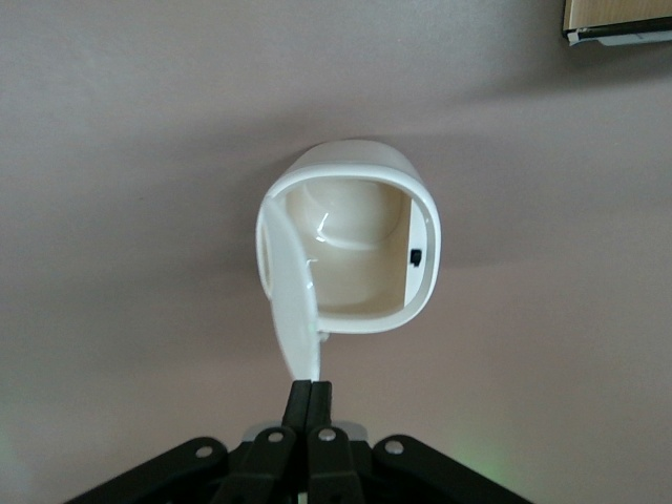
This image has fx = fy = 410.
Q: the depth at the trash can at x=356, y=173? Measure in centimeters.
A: about 26.3cm
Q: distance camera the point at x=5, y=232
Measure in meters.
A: about 0.456m
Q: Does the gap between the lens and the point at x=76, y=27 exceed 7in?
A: yes
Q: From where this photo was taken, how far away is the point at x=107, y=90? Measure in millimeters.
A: about 382mm
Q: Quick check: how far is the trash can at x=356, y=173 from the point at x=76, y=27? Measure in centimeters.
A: about 30.7cm
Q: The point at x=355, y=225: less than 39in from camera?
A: yes
